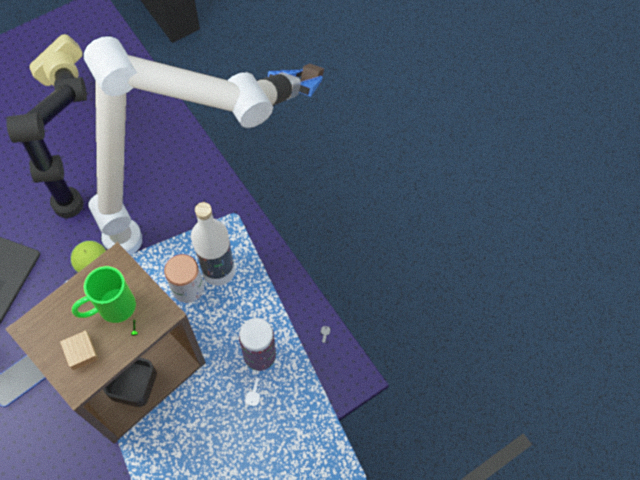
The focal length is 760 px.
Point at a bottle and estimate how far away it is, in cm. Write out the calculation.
Location: (212, 247)
Opposite edges: (195, 248), (228, 239)
Size in the image = √((228 − 195)² + (248 − 239)²) = 34 px
Real size ≈ 6.9 cm
Depth = focal length × real size ÷ size in the image = 760 × 6.9 ÷ 34 = 154.2 cm
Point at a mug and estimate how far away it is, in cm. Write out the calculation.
Location: (106, 290)
Opposite edges: (102, 317), (109, 267)
Size in the image = √((109 − 102)² + (317 − 267)²) = 50 px
Real size ≈ 8.8 cm
Depth = focal length × real size ÷ size in the image = 760 × 8.8 ÷ 50 = 133.8 cm
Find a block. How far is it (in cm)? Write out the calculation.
Location: (79, 350)
Opposite edges: (72, 336), (85, 364)
Size in the image = √((85 − 72)² + (364 − 336)²) = 31 px
Real size ≈ 5.6 cm
Depth = focal length × real size ÷ size in the image = 760 × 5.6 ÷ 31 = 137.3 cm
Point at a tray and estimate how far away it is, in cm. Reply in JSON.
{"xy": [133, 384], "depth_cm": 161.4}
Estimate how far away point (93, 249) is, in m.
1.688
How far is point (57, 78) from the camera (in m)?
1.739
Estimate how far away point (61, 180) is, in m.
1.696
